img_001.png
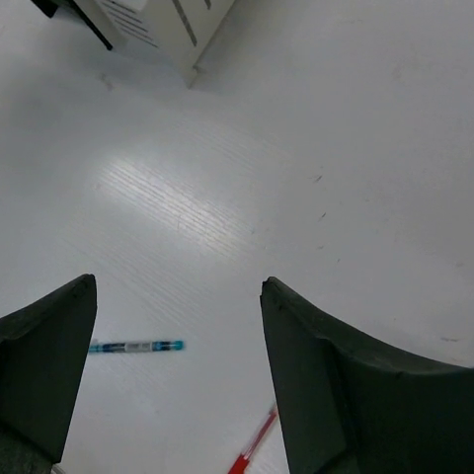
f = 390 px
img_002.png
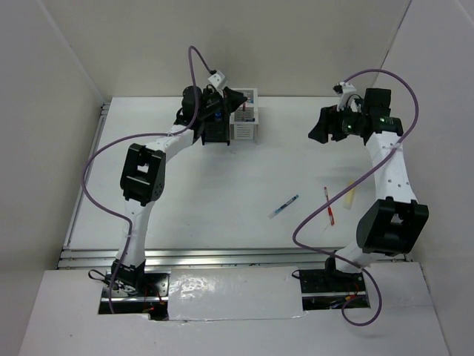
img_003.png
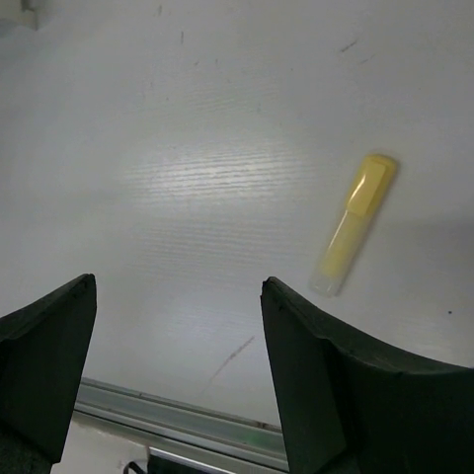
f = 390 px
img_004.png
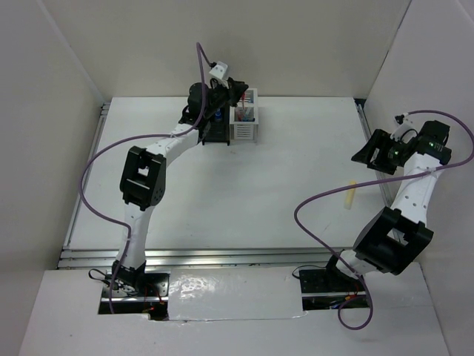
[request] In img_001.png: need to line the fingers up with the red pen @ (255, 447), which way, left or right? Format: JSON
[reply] {"answer": "right"}
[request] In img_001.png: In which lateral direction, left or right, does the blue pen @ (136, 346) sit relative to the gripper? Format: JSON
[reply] {"answer": "left"}
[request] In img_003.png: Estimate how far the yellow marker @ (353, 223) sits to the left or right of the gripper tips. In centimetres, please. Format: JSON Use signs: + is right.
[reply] {"right_cm": 13.0}
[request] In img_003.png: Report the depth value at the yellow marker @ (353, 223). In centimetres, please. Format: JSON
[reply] {"answer_cm": 29.9}
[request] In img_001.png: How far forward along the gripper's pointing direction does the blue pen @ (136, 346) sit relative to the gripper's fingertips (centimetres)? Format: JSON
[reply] {"answer_cm": 8.8}
